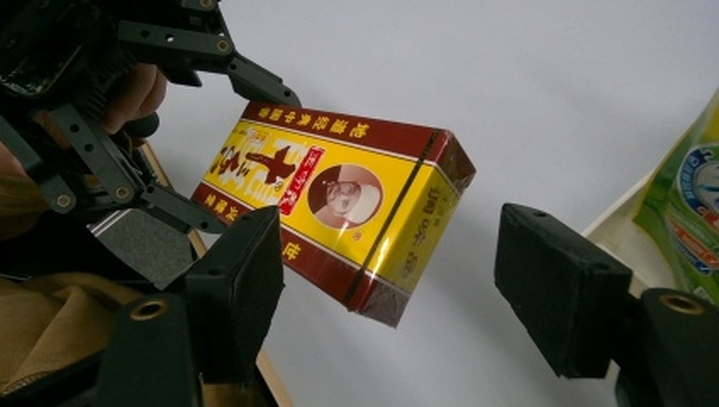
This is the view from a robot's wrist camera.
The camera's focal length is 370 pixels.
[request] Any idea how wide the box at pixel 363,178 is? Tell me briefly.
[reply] The real-world width of the box at pixel 363,178 is close to 58 mm.
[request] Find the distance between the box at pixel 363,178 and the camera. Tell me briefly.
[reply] From where the picture was taken, the box at pixel 363,178 is about 121 mm away.
